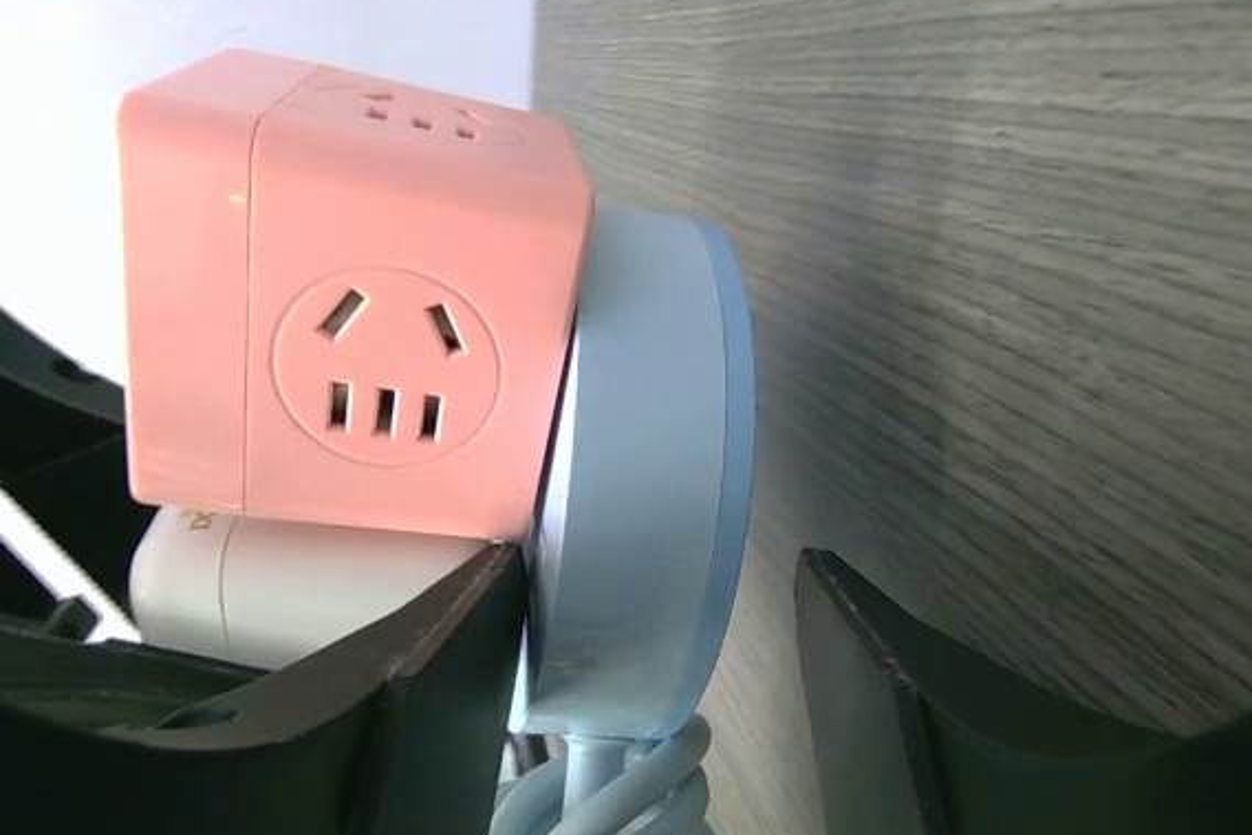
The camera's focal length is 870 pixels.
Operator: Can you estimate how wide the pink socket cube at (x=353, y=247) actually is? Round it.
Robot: 5 centimetres
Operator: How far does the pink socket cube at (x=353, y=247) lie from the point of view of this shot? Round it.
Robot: 11 centimetres
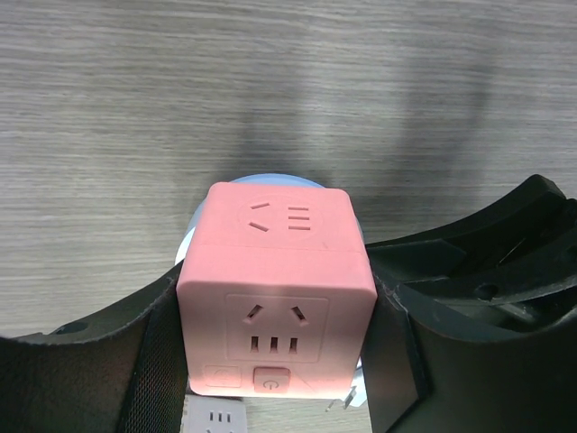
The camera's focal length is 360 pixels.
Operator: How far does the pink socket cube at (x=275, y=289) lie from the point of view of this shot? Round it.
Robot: 10 centimetres
